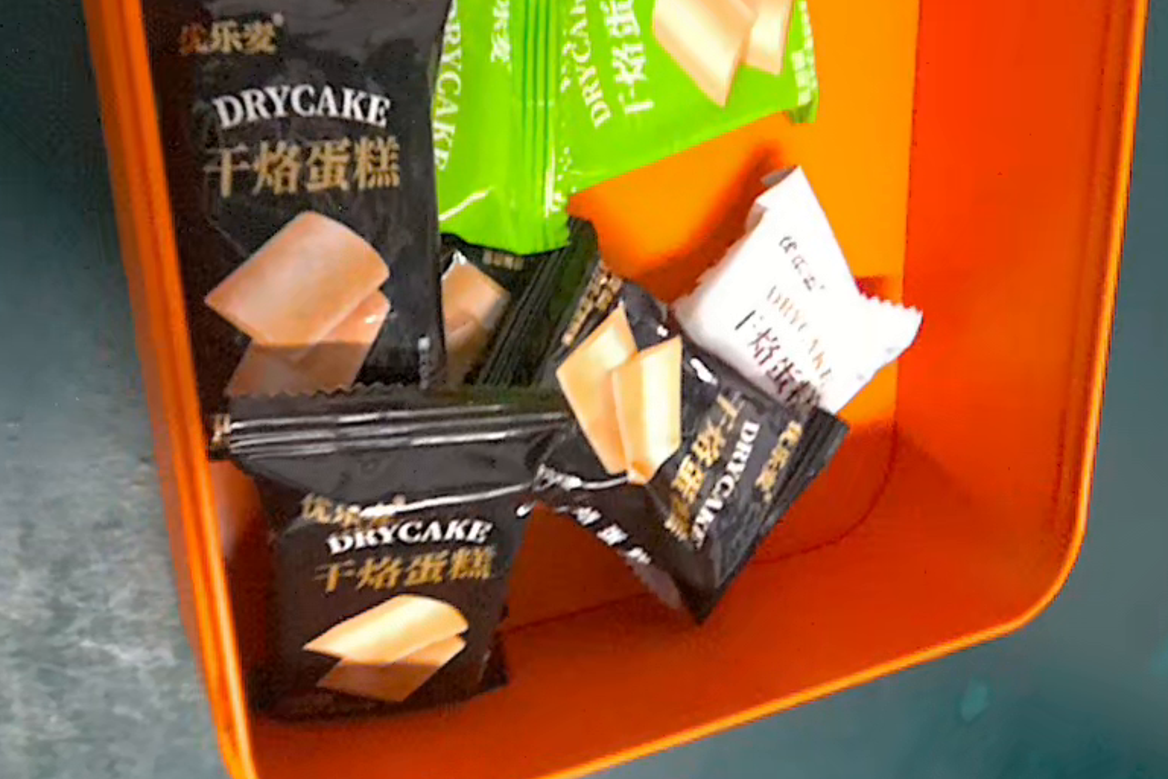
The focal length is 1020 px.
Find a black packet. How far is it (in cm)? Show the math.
Pixel: (399, 478)
Endpoints: (390, 389), (408, 708)
Span in the image = sqrt((408 - 390)^2 + (708 - 389)^2) = 320 px
Real span: about 5.9 cm
Distance from the camera = focal length * real span / span in the image = 1020 * 5.9 / 320 = 18.8 cm
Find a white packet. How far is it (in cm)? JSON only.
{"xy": [774, 314], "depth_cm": 22.0}
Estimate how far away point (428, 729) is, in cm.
19.0
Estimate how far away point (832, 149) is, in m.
0.231
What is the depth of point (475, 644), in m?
0.191
